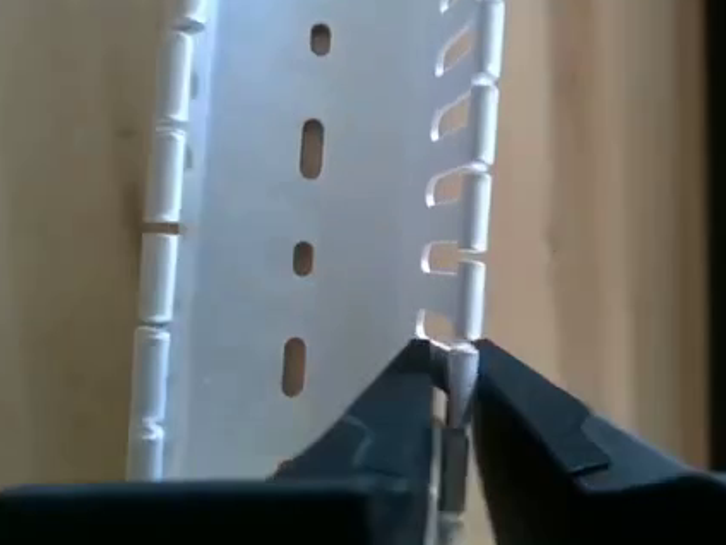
nearer the camera, the spot at pixel (588, 5) or the spot at pixel (153, 461) - The spot at pixel (153, 461).
nearer the camera, the spot at pixel (141, 143) or the spot at pixel (665, 41) - The spot at pixel (141, 143).
camera-to-spot at pixel (601, 251) distance - 162 mm.
sensor-to-spot at pixel (694, 340) distance - 174 mm.
